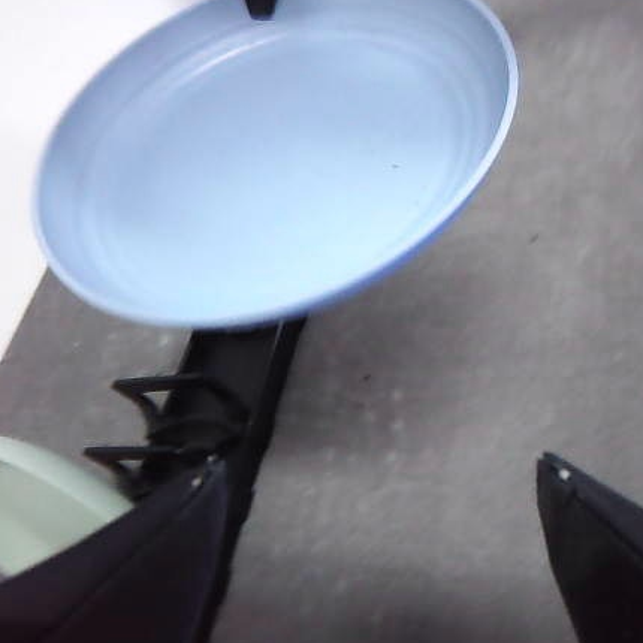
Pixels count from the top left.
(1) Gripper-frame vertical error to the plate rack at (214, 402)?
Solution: Down by 165 mm.
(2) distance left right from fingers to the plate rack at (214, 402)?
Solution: Left by 135 mm.
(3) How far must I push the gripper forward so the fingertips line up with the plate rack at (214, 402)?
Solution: 379 mm.
